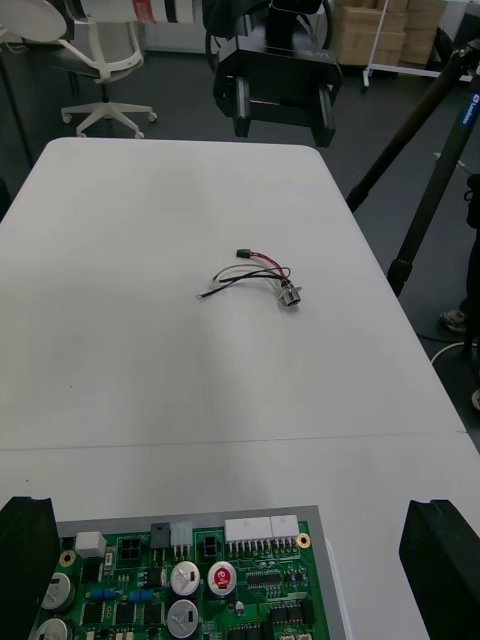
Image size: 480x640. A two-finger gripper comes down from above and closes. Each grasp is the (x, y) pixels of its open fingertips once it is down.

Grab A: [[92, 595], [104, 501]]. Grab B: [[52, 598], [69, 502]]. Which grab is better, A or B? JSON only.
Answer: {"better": "A", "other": "misses"}

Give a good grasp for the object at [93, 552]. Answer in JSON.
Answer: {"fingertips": [[64, 544], [122, 544]]}

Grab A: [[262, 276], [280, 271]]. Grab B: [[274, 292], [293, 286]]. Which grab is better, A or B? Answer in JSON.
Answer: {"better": "B", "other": "slips"}

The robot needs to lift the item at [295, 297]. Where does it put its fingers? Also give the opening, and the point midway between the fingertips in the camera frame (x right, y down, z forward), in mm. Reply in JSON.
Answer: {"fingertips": [[274, 294], [303, 287]], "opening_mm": 54, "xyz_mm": [92, -51, 663]}

